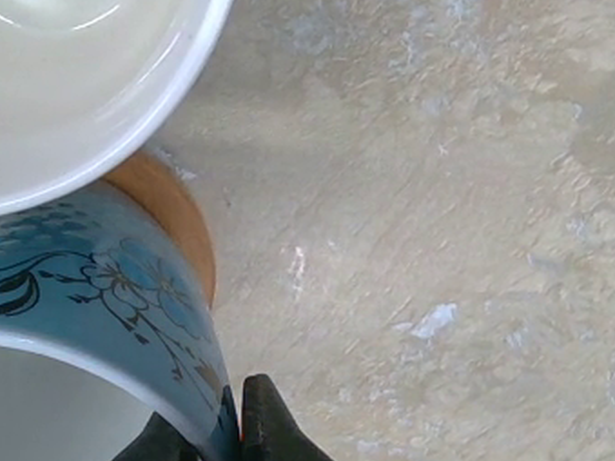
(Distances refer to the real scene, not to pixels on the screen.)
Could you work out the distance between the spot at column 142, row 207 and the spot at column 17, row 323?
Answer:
10.9 cm
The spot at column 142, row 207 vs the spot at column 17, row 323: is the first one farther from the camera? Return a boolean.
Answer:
true
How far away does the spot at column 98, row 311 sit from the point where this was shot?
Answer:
10.7 cm
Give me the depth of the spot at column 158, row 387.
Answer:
10.0 cm
